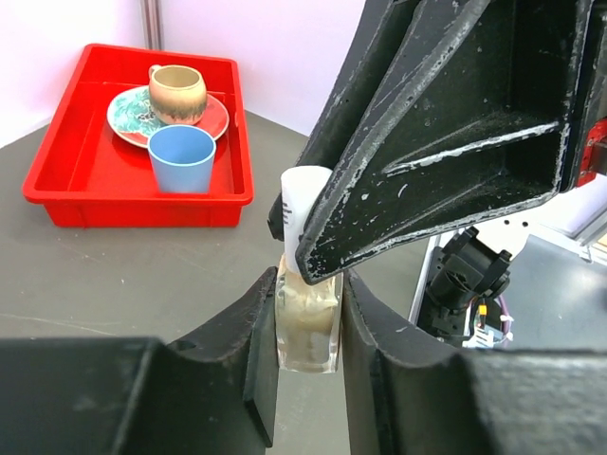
1. which is nearer, the point at <137, 245> or the small tan bottle @ <306, 322>
the small tan bottle @ <306, 322>
2. Can you tell me which is farther away, the point at <181, 191> or the point at <327, 260>?
the point at <181, 191>
3. How far into the scene is the point at <332, 256>, counting from the camera? A rough figure will do.
approximately 105 millimetres
4. Tell me how far into the scene the point at <384, 312> sits, measured from the camera. A rough figure will do.
approximately 99 millimetres
5. Please report the distance between the lens and the point at <410, 84>. A rough figure will do.
approximately 86 millimetres
6. What's the camera's distance to the point at <46, 146>? A rough figure will do.
approximately 519 millimetres
